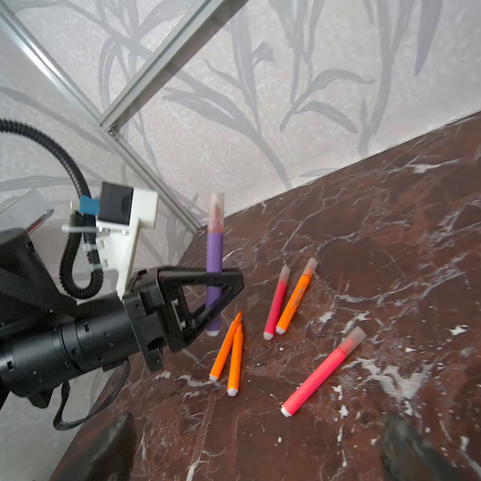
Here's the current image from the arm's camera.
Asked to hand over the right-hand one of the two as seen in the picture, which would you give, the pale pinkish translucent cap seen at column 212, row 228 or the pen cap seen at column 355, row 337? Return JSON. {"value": "the pen cap"}
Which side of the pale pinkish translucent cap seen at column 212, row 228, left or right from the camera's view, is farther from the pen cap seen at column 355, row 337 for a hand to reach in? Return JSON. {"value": "left"}
